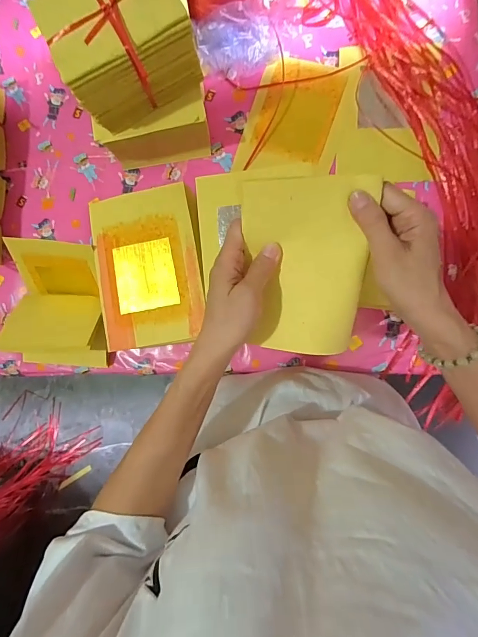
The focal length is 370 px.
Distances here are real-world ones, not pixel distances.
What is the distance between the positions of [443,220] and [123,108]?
0.507 m

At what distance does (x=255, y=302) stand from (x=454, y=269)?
41.2 centimetres

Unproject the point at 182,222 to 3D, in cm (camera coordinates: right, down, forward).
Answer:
(-8.4, -14.4, 53.9)

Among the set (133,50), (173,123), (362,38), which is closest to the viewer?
(133,50)

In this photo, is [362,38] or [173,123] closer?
[173,123]

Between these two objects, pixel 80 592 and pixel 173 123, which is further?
pixel 173 123

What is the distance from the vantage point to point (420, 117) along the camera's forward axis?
1.929ft

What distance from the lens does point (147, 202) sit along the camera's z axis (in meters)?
0.551

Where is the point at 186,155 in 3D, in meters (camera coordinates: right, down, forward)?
(-0.092, -0.286, 0.625)

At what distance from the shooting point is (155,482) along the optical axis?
340 millimetres

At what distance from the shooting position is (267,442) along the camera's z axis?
342 mm

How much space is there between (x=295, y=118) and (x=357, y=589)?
2.042 ft

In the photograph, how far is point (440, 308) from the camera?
303 millimetres

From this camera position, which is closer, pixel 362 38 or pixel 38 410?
pixel 362 38

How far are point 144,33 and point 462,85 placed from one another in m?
0.501

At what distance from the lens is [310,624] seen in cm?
18.5

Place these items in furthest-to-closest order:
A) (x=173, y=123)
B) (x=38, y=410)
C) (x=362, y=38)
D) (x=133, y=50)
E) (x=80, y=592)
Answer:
(x=38, y=410) → (x=362, y=38) → (x=173, y=123) → (x=133, y=50) → (x=80, y=592)

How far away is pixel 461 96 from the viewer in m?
0.579

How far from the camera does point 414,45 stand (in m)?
0.582

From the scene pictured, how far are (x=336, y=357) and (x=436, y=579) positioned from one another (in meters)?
0.415

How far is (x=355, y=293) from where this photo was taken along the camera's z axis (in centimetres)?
33.7

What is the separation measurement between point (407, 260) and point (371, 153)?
1.261 feet

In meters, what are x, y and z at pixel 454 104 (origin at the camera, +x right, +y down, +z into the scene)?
(0.340, -0.339, 0.580)
